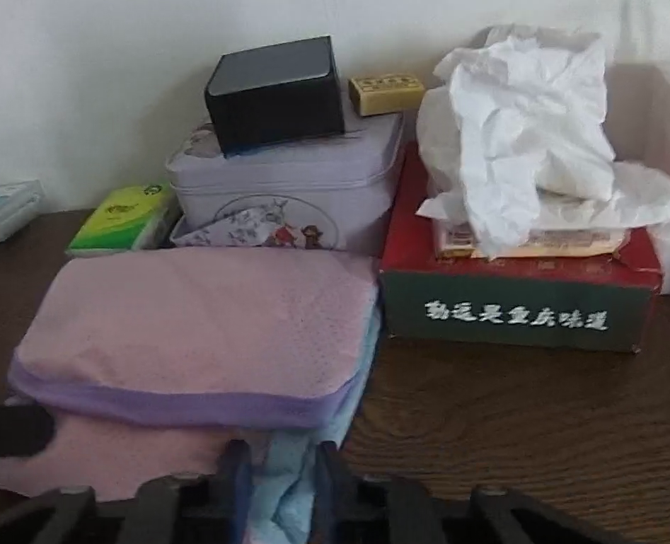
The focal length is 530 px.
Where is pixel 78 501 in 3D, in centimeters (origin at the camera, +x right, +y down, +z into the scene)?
(-4.3, 3.8, 7.5)

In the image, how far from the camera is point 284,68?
0.652 ft

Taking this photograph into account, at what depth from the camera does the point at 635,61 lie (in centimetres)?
20.5

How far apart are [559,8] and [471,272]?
137 mm

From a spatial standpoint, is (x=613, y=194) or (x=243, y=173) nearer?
(x=613, y=194)

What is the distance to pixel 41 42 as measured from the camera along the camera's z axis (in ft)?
0.95

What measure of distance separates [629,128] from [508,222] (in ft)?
0.40

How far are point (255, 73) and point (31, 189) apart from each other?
231 millimetres

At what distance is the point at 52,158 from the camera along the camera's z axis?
1.082 ft

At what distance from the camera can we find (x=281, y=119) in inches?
7.76

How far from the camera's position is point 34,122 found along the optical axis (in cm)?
31.9

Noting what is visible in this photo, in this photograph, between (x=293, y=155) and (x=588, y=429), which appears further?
(x=293, y=155)

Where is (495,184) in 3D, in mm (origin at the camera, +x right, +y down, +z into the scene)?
(52, -29, 165)

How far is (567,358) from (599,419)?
1.12 inches

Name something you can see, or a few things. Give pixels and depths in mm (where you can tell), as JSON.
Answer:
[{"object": "tin", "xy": [284, 186], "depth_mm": 218}, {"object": "folded pink garment", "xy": [199, 333]}, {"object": "desk", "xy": [530, 419], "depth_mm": 163}]

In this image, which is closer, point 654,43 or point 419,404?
point 419,404

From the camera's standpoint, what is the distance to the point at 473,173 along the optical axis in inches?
6.45

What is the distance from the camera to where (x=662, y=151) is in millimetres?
192
